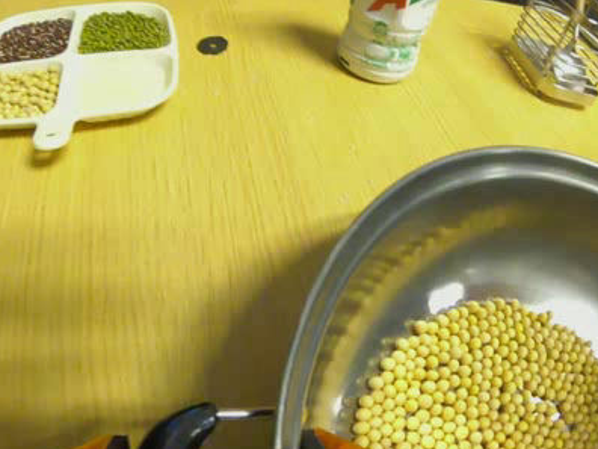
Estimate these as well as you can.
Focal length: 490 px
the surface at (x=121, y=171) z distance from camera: 27.2 cm
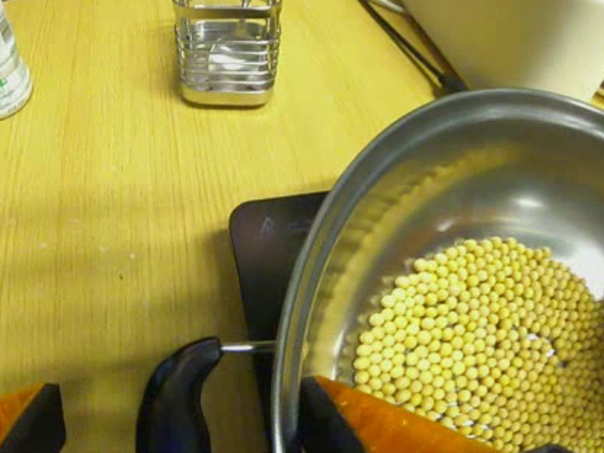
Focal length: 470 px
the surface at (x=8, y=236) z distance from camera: 26.6 cm
